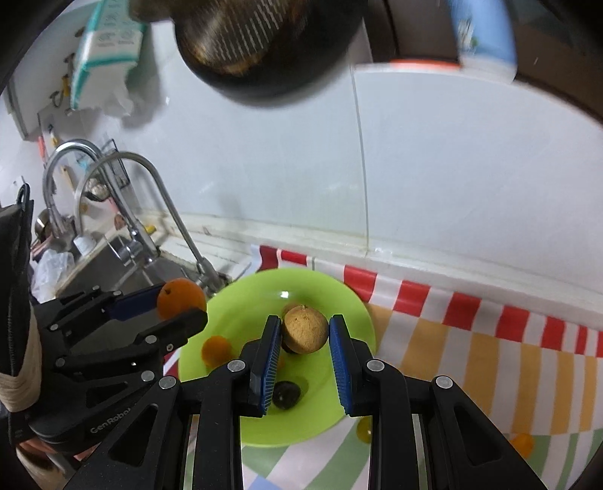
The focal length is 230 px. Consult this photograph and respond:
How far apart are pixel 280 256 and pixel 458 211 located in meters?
0.237

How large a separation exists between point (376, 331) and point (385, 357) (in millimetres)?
33

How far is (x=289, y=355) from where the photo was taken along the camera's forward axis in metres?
0.229

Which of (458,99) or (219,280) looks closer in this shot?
(458,99)

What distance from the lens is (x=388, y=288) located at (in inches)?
10.27

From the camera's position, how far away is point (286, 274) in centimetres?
30.3

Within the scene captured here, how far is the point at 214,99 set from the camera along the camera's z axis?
22.6 cm

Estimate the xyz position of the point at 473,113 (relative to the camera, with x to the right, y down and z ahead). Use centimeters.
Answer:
(13.5, -11.7, 12.1)

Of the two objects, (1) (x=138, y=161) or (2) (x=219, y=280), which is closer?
(1) (x=138, y=161)

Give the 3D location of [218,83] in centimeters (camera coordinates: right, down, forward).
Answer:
(-9.1, -18.5, 18.0)

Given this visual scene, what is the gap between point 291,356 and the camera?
229 mm

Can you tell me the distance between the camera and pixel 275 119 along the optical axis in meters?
0.216

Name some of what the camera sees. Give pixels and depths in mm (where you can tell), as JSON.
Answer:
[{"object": "round tan fruit", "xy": [304, 334], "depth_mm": 105}, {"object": "plate", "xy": [241, 317], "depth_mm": 279}, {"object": "striped cloth", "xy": [490, 362], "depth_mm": 168}, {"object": "dark pan", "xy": [260, 49]}, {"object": "small orange", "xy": [522, 443]}]

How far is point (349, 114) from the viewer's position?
179mm

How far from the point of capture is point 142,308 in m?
0.145

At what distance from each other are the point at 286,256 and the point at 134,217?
0.389 m

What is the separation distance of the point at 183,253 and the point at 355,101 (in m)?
0.428
